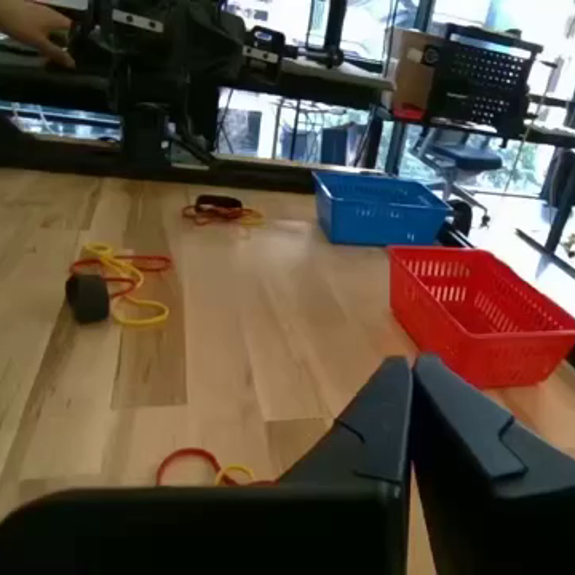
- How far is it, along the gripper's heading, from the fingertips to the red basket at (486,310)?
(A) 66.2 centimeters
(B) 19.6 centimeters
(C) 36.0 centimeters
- C
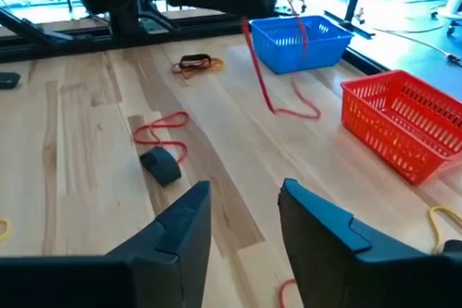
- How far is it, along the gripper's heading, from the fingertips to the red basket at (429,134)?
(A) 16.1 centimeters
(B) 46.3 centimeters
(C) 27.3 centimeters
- C
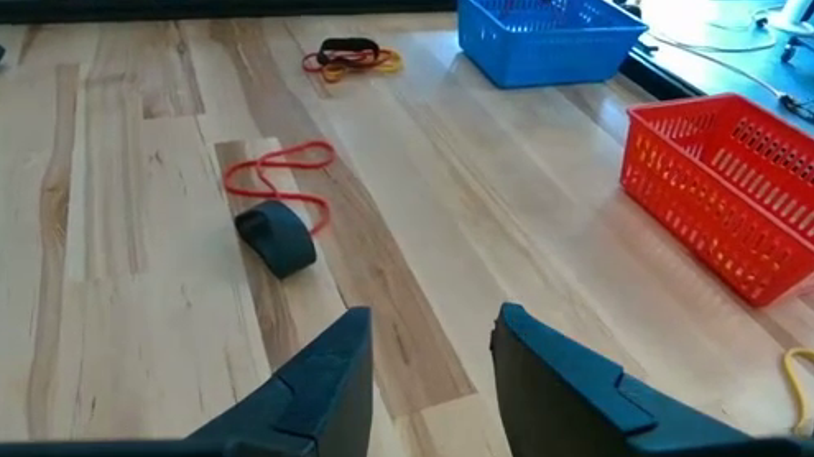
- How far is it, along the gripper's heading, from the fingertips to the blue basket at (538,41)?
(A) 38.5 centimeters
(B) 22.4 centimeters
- A
